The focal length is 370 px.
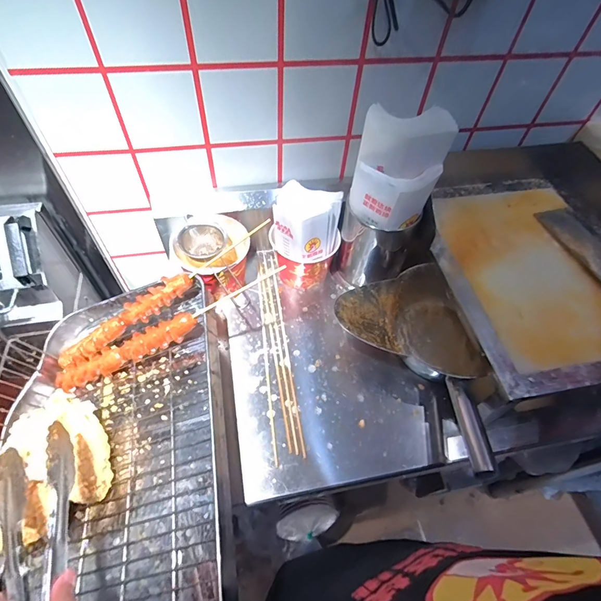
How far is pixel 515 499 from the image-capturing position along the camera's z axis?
119.0cm

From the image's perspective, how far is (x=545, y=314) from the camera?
54.5 cm

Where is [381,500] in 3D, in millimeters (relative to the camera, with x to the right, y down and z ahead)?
(196, 484, 892)

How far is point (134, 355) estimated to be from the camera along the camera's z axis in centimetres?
51.4

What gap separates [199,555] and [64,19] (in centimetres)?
62.8

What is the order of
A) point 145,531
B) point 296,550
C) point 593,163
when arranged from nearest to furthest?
point 145,531
point 593,163
point 296,550

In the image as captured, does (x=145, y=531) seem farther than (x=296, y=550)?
No

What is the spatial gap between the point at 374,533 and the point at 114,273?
1.05 metres

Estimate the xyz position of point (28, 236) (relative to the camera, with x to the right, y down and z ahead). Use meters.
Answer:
(-0.416, -0.098, 0.563)

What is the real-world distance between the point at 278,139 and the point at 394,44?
0.22 m

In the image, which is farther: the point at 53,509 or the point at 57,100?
the point at 57,100

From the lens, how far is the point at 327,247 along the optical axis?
65.4 cm

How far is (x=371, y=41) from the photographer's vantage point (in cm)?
50.8

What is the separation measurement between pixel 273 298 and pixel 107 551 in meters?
0.43

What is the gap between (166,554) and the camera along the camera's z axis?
1.311ft

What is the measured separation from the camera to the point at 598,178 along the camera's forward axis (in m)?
0.66

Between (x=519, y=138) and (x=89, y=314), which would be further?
(x=519, y=138)

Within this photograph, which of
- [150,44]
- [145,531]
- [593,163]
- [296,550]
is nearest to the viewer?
[145,531]

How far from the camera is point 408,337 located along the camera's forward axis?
65.1 centimetres

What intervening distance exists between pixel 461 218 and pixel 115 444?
2.108 feet

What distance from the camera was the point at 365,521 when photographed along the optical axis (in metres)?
1.14

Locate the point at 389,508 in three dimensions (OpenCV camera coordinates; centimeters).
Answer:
(28.1, 65.8, 116.6)

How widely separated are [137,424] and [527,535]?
1273mm
